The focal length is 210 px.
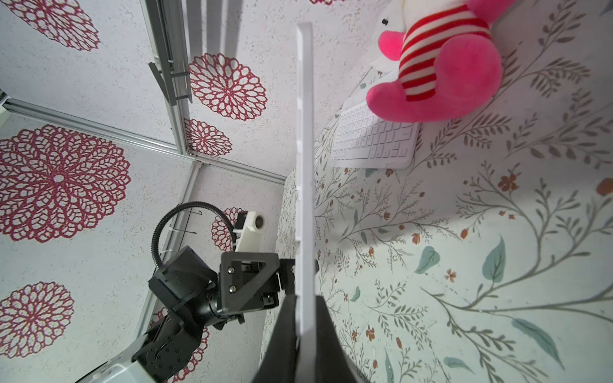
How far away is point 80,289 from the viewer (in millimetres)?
642

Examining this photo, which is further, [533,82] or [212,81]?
[212,81]

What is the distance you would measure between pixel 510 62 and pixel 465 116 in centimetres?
4.9

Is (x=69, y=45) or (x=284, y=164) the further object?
(x=284, y=164)

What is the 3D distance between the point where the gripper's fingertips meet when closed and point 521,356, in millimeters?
161

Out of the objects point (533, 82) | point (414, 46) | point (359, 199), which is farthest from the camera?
point (359, 199)

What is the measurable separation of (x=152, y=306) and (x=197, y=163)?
482mm

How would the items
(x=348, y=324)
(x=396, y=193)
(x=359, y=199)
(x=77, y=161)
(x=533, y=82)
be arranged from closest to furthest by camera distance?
(x=533, y=82) < (x=396, y=193) < (x=348, y=324) < (x=359, y=199) < (x=77, y=161)

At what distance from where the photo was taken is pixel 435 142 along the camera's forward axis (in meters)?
0.25

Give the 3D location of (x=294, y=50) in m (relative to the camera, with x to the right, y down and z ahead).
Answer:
(-0.021, -0.278, 0.466)

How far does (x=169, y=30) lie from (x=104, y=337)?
0.80 metres

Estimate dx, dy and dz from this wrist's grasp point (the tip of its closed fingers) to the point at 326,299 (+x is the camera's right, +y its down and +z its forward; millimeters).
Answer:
(41, 141, 297)

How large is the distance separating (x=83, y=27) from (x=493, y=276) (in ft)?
2.57

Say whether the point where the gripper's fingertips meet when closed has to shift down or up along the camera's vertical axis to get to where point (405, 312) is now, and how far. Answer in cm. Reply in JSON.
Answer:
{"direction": "down", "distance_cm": 7.6}

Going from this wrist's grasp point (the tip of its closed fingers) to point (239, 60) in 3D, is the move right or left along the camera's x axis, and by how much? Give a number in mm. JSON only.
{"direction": "left", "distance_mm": 149}

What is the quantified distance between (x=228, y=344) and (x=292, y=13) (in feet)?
3.01

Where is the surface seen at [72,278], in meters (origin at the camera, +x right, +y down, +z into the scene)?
(-0.697, 0.256, 0.643)

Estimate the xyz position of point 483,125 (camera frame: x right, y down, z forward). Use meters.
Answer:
(0.167, -0.054, 0.199)

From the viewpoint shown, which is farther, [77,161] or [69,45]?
[77,161]

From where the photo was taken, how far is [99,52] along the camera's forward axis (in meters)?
0.51

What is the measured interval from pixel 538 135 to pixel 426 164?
97 mm

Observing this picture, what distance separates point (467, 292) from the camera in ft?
0.59

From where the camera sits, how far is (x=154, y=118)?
0.71 metres

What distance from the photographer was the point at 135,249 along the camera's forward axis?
28.34 inches

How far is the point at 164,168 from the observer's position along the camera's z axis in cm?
83.0

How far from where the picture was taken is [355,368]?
11.11 inches

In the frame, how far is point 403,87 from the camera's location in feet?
0.72
